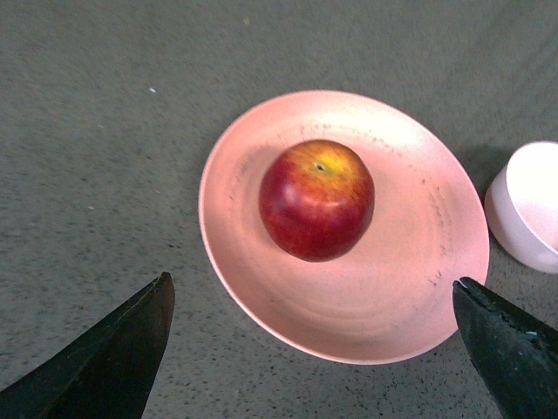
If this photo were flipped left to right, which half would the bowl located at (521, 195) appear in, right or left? left
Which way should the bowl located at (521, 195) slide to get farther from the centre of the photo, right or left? right
